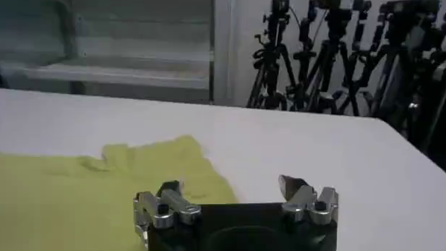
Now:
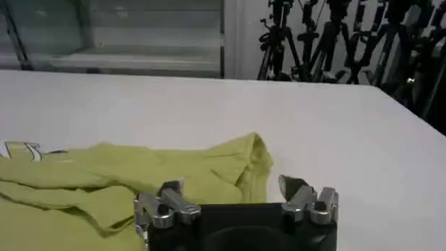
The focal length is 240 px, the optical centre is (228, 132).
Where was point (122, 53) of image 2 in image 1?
[106, 65]
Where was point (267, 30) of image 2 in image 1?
[262, 47]
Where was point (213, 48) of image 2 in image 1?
[202, 63]
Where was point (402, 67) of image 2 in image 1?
[403, 91]
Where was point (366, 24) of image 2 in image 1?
[365, 43]
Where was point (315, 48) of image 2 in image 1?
[312, 67]
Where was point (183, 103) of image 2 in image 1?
[154, 138]
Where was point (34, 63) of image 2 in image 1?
[6, 73]
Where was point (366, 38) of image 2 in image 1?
[364, 58]
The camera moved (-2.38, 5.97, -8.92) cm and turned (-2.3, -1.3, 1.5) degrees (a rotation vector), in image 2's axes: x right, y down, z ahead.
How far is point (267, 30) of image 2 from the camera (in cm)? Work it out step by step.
Match in image 1: (262, 47)
Lens distortion: small
Corrected for the turn = (262, 47) rotated by (2.3, 1.3, -1.5) degrees = (266, 35)
Shift in y = 35 − 30 = 5 px, too small to triangulate
Estimated depth ≈ 150.7 cm
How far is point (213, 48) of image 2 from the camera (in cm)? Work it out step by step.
Match in image 1: (202, 63)
Lens distortion: small
Corrected for the turn = (202, 63) rotated by (2.3, 1.3, -1.5) degrees = (205, 53)
Shift in x = 205 − 213 = -8 px, too small to triangulate
Estimated depth ≈ 139.7 cm
